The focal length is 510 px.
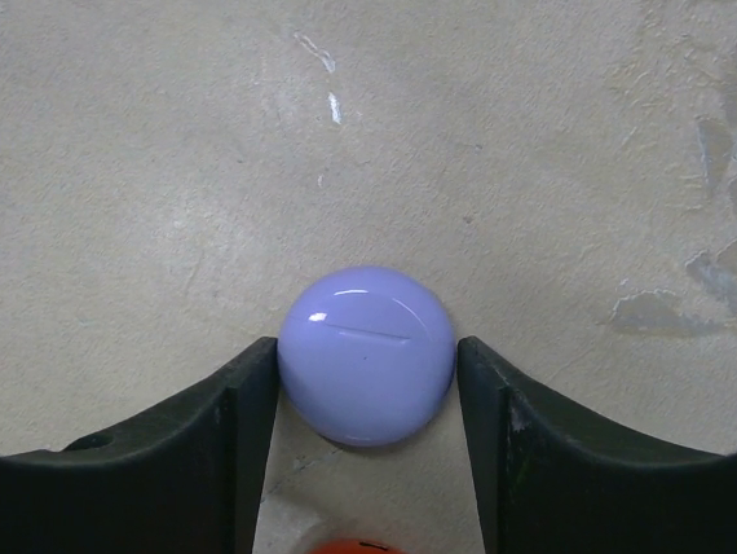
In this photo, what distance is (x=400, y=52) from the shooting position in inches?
6.29

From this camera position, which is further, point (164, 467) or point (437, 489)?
point (437, 489)

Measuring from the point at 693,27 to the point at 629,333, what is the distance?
3.84 inches

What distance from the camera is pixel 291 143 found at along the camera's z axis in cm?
15.8

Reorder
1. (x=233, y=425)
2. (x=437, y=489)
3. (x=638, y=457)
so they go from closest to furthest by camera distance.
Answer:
(x=638, y=457) → (x=233, y=425) → (x=437, y=489)

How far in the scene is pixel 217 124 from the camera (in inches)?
6.27

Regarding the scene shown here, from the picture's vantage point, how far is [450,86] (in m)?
0.159

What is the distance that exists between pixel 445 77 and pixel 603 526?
13.6 cm

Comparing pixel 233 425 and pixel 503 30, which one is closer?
pixel 233 425

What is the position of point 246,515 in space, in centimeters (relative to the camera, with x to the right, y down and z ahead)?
(-2.7, 5.2, 10.9)

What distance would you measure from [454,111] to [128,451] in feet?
0.430

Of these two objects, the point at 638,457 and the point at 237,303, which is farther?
the point at 237,303

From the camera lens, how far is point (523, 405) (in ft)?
0.298

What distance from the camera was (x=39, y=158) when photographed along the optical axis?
0.160m

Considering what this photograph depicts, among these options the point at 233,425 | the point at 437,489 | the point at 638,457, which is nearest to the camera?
the point at 638,457

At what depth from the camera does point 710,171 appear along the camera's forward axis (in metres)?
0.155

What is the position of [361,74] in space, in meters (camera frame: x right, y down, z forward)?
(-0.002, -0.063, 0.159)

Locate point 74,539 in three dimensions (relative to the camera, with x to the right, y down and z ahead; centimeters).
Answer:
(-3.1, 2.8, 5.2)

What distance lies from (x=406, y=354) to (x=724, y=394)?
0.099 meters

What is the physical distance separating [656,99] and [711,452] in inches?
4.28

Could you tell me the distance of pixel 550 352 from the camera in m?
0.152

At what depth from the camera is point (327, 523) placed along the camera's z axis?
0.491 feet
